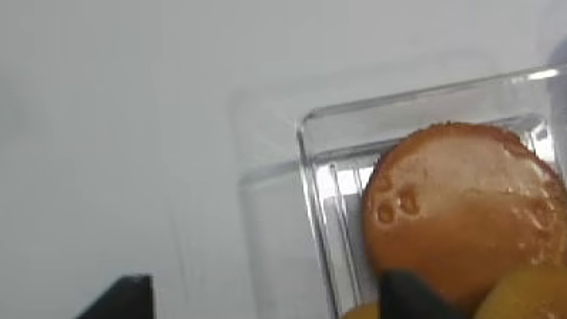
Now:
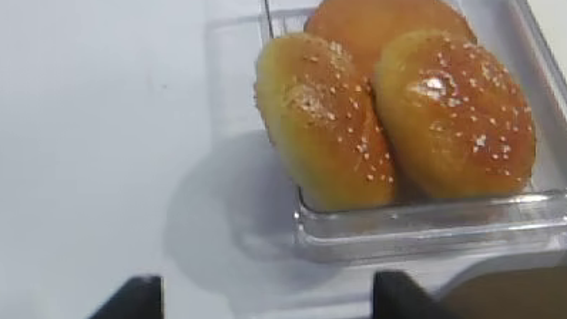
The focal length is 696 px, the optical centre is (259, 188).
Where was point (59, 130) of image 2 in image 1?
out of view
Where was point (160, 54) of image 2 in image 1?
[192, 228]
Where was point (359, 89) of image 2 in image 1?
out of view
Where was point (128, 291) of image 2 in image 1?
on the gripper
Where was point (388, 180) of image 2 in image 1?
out of view
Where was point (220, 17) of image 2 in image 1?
[256, 164]
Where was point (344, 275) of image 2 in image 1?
out of view
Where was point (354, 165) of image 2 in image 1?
out of view
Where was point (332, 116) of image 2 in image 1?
out of view
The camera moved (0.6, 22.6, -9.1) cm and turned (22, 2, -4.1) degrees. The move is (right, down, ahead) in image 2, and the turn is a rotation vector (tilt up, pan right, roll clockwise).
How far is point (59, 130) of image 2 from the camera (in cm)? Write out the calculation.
Match in image 1: out of view, so can't triangulate
Depth by eye ≈ 37.6 cm
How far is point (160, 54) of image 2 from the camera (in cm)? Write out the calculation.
Match in image 1: (192, 228)
Lens distortion: small
Corrected for the turn = (192, 228) rotated by (-22, -2, 4.1) degrees = (146, 511)
Parallax in y = 511 - 54 = 457 px
Pixels from centre = 511 - 188 = 323 px
Depth = (focal length * move down - pixels from centre * move ahead) / parallax = (696 * 22.6 - 323 * (-9.1)) / 457 = (15729.6 - (-2939.3)) / 457 = 18668.9 / 457 = 40.9 cm
